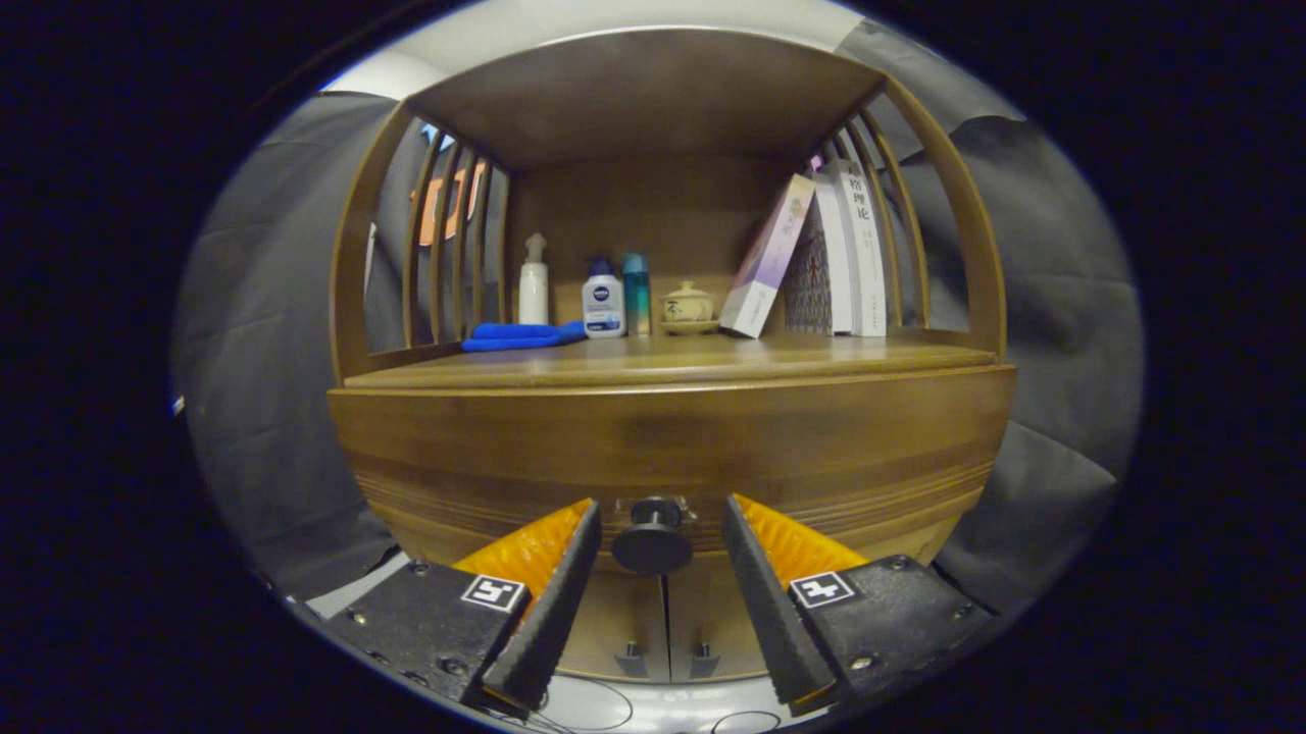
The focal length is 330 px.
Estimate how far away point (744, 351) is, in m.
0.23
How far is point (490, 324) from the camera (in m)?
0.38
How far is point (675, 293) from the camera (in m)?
0.43
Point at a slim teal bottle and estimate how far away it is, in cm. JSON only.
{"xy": [633, 266], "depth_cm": 45.6}
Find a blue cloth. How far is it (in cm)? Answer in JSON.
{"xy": [496, 337], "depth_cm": 37.1}
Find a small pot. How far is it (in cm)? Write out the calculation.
Location: (687, 304)
Edges: (661, 302), (711, 300)
Size in pixels = sqrt((711 - 661)^2 + (302 - 300)^2) = 50 px
Real size: about 6.6 cm
Depth = focal length * real size / size in pixels = 330 * 6.6 / 50 = 43.6 cm
